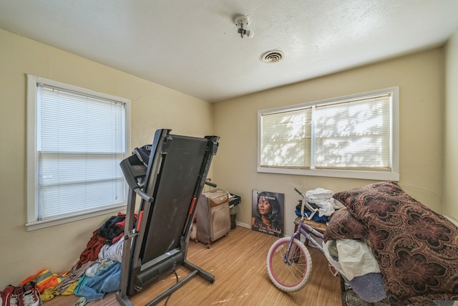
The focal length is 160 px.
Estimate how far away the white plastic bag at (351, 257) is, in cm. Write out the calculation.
Endpoints: (322, 241), (380, 272)
True span: about 44.4 cm
Span in the image = sqrt((380 - 322)^2 + (272 - 241)^2) = 66 px
Depth = focal length * true span / span in the image = 160 * 44.4 / 66 = 107.6 cm
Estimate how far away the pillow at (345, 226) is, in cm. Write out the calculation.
Endpoints: (324, 232), (367, 232)
True span: about 32.5 cm
Span in the image = 367 - 324 = 43 px
Depth = focal length * true span / span in the image = 160 * 32.5 / 43 = 120.9 cm
